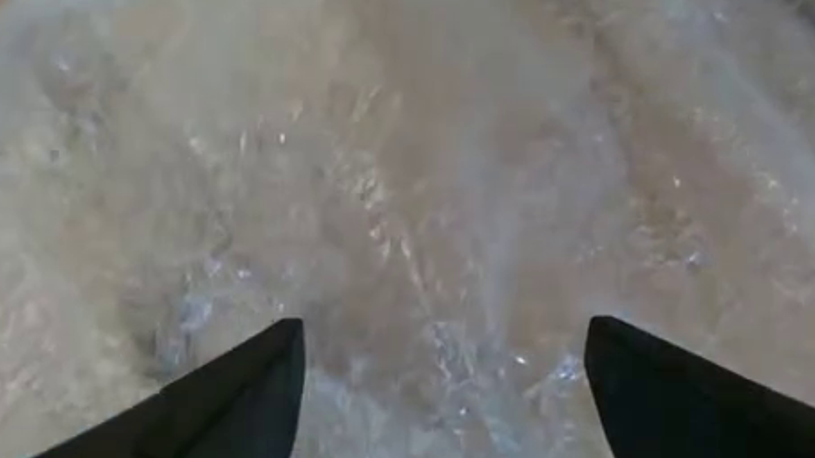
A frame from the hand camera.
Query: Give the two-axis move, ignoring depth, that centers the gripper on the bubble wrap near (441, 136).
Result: Left by 0.1 cm / up by 3.0 cm
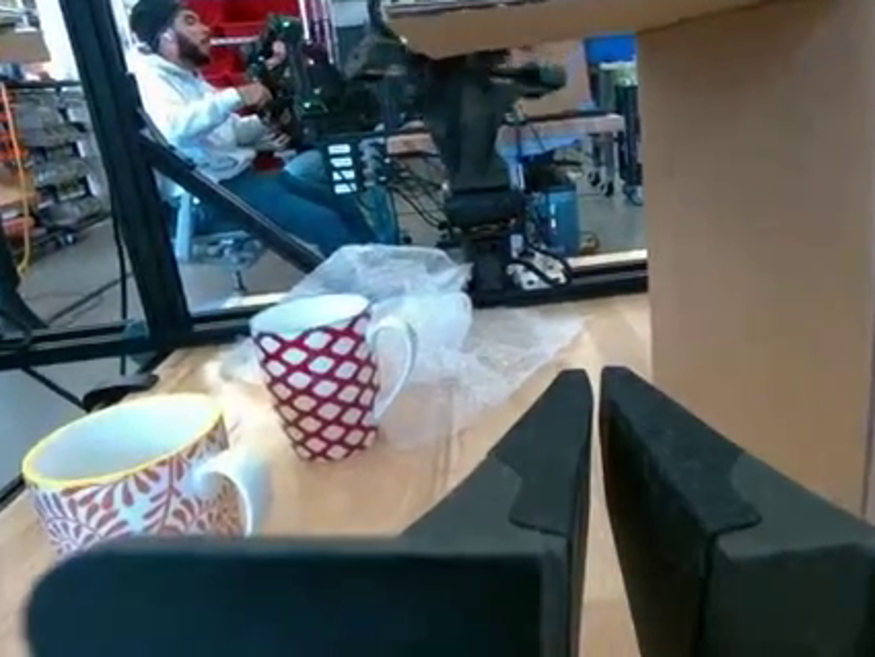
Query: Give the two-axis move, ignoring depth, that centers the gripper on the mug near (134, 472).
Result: Left by 18.9 cm / down by 12.3 cm
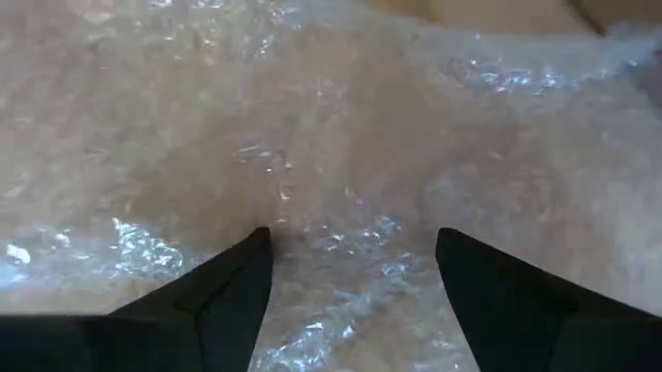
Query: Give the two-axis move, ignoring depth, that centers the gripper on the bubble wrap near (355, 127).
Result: Left by 0.2 cm / up by 3.5 cm
